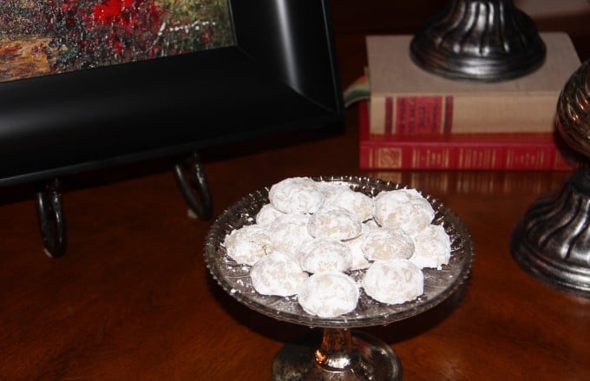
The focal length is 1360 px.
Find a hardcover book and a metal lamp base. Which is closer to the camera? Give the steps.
Hardcover book: at (462, 150), depth ≈ 134.8 cm
Metal lamp base: at (558, 237), depth ≈ 121.3 cm
Compare the depths: 121.3 < 134.8
Answer: metal lamp base
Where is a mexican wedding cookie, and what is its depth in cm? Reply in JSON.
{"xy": [328, 294], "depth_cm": 98.5}
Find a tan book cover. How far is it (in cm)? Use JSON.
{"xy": [463, 98], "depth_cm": 134.3}
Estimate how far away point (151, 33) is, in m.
1.213
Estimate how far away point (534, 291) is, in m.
1.189
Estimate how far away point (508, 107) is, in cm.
134.5
